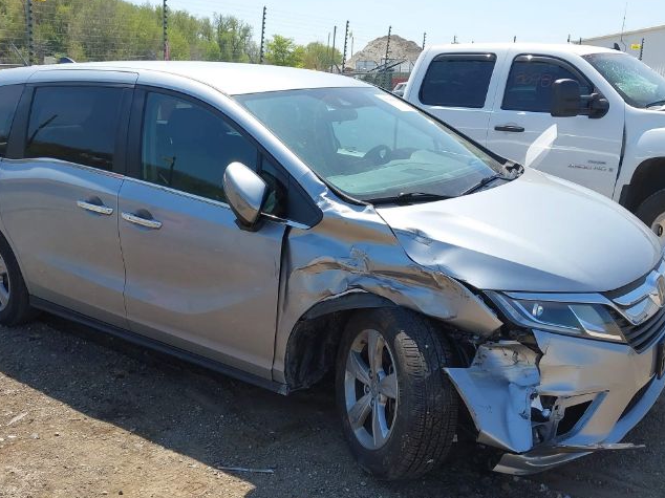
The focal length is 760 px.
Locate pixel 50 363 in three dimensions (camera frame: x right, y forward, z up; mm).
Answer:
(-1740, 4657, -706)

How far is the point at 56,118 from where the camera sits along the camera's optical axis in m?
4.64

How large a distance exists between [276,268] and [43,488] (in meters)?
1.43

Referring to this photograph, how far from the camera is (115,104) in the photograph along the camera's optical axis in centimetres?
430

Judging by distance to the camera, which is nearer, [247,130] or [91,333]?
[247,130]

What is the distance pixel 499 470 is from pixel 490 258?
2.76 feet

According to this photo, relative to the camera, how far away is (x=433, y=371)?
3.07 m

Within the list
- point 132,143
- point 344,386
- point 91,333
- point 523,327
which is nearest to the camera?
point 523,327

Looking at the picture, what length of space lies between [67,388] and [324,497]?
1858mm

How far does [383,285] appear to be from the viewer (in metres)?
3.23

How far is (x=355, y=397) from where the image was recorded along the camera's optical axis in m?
3.49

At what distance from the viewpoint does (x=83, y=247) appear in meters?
4.35

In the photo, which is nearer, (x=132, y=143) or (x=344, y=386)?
(x=344, y=386)

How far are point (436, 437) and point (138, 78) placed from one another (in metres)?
2.57

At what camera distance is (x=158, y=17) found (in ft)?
85.6

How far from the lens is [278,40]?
53.3 m

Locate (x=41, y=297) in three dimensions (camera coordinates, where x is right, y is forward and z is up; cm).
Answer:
(-187, 483, -31)

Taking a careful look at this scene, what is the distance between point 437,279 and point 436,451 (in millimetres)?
714

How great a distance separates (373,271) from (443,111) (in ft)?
15.2

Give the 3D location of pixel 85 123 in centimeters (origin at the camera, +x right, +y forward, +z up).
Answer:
(-145, 444, 74)

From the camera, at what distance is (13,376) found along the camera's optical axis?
177 inches

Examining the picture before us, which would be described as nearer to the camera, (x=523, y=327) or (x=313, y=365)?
(x=523, y=327)

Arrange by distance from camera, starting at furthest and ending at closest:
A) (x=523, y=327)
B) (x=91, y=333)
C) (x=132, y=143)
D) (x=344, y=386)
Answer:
1. (x=91, y=333)
2. (x=132, y=143)
3. (x=344, y=386)
4. (x=523, y=327)
